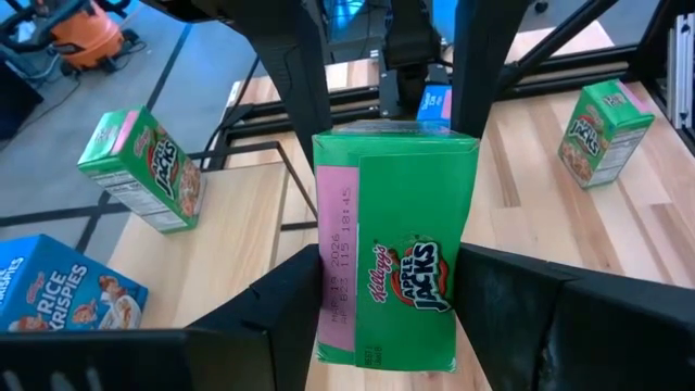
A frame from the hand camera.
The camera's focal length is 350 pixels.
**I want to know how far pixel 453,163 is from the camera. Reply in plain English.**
That's 0.089 m.

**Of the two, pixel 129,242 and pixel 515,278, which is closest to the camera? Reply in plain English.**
That would be pixel 515,278.

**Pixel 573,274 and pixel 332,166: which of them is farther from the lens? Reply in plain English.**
Probably pixel 332,166.

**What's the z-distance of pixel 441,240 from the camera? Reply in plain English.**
Around 0.093 m.

